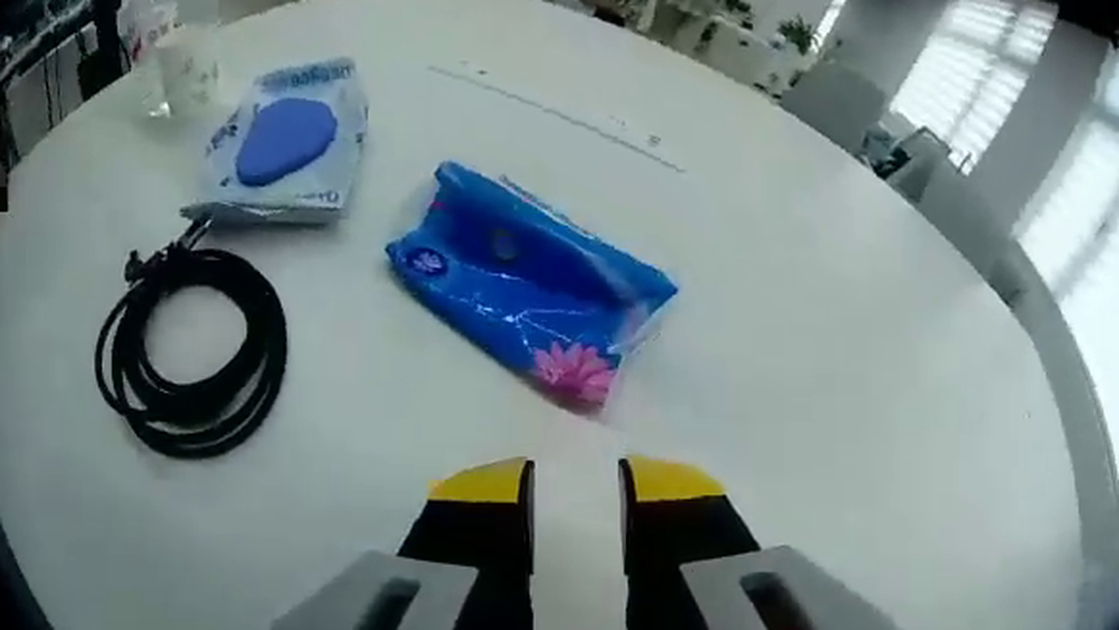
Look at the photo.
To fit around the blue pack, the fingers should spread 2.8 inches.
